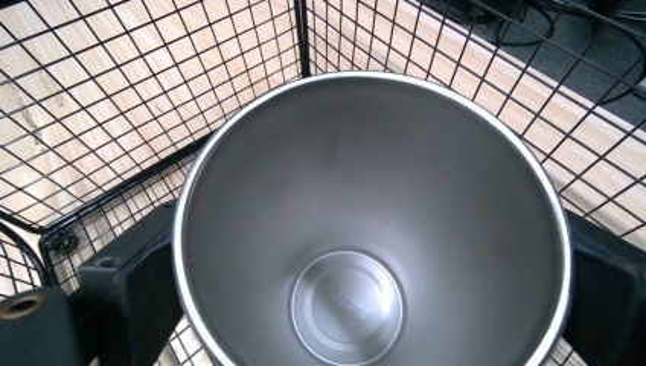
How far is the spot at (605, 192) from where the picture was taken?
About 0.205 m from the camera.
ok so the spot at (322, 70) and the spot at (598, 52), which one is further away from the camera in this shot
The more distant is the spot at (598, 52).
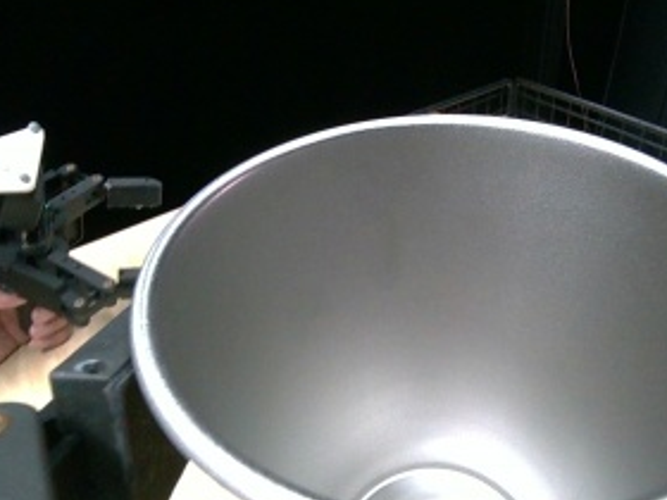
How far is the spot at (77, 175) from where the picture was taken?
About 0.422 m from the camera.
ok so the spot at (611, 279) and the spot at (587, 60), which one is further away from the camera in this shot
The more distant is the spot at (587, 60).
